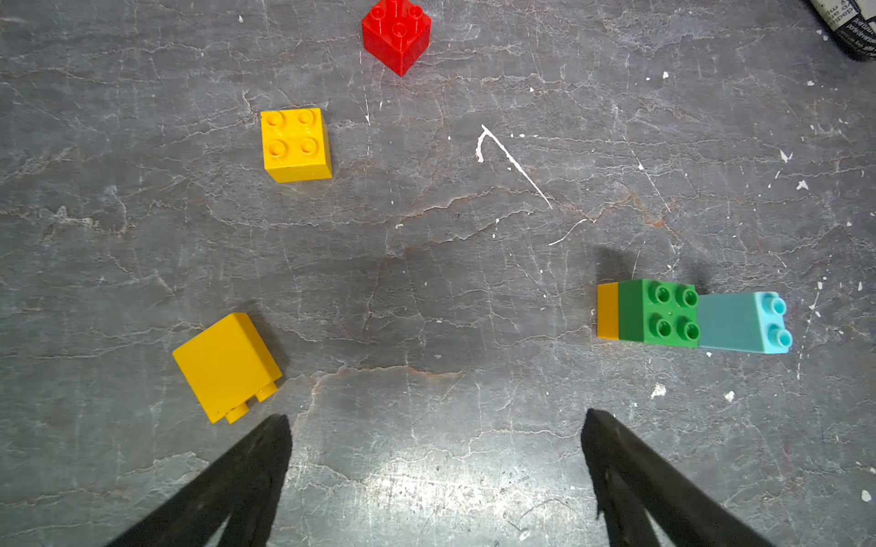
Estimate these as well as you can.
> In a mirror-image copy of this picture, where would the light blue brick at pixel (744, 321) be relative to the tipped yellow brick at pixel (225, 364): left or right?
Left.
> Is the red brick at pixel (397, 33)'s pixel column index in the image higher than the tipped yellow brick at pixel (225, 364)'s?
Yes.
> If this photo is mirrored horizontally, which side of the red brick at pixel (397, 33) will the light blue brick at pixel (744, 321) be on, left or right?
Left.
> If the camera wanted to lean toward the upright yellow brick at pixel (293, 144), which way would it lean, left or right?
Left.
